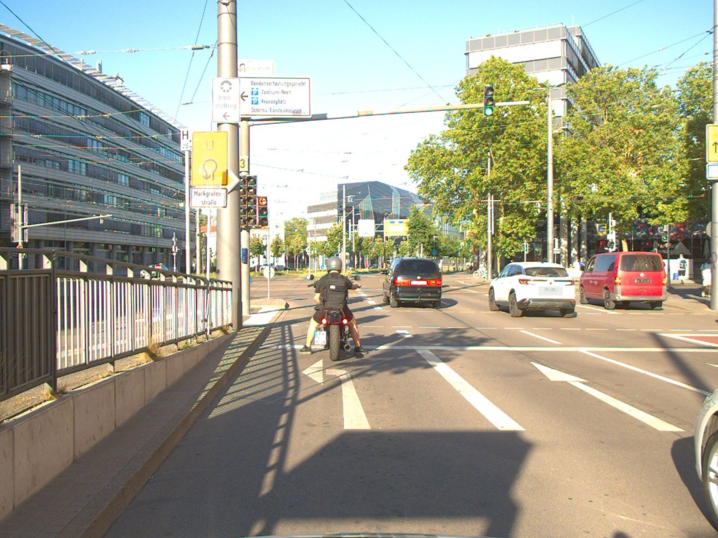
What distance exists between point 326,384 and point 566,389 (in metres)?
2.94

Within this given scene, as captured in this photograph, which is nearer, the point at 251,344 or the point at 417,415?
the point at 417,415

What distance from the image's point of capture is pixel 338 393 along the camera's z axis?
8440mm

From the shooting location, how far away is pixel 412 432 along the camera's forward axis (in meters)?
6.63

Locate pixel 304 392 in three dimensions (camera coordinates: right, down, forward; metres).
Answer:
(-0.64, 1.38, 8.47)

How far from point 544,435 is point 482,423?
0.67 metres

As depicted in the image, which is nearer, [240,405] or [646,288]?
[240,405]

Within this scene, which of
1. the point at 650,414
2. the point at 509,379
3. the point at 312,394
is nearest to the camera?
the point at 650,414

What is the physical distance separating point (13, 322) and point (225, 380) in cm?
482

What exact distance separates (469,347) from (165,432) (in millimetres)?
8252

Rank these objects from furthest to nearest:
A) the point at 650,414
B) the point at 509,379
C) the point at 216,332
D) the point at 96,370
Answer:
the point at 216,332, the point at 509,379, the point at 650,414, the point at 96,370

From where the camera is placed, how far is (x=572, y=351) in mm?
12925

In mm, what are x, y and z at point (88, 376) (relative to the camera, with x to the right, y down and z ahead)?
(-2244, 850, 5968)

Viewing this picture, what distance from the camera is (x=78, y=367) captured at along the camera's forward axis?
212 inches

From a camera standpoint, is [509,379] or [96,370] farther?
[509,379]

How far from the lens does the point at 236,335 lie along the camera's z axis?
45.0 ft

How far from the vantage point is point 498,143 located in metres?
68.6

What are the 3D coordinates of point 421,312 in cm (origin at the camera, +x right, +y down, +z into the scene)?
(194, 128, 2251)

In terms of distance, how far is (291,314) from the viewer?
20.6 m

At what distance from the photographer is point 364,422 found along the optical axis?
275 inches

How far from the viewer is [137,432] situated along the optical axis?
5849 mm

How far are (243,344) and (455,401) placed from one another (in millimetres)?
5030

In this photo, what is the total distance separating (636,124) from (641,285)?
47.4 m
